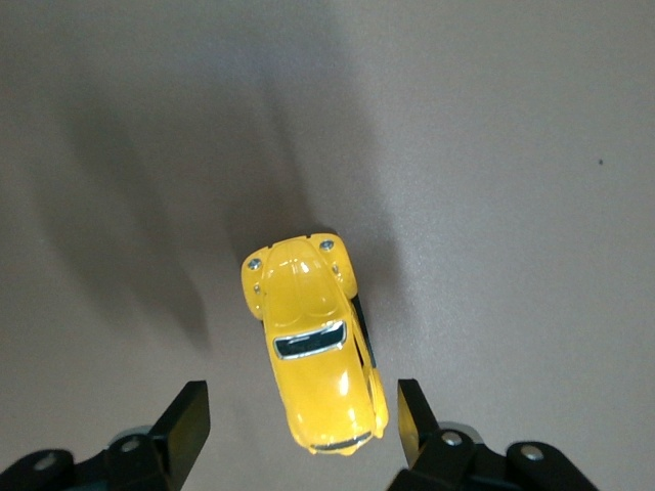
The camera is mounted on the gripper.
The spot at pixel [252, 39] appears at a camera distance of 6.3 inches.
In this image, the depth of the spot at pixel [411, 375] is roughly 7.5 inches.
Checking the spot at pixel [275, 426] against the spot at pixel [312, 85], the one with less depth is the spot at pixel [312, 85].
The spot at pixel [217, 307] has a depth from the camera of 7.1 inches.
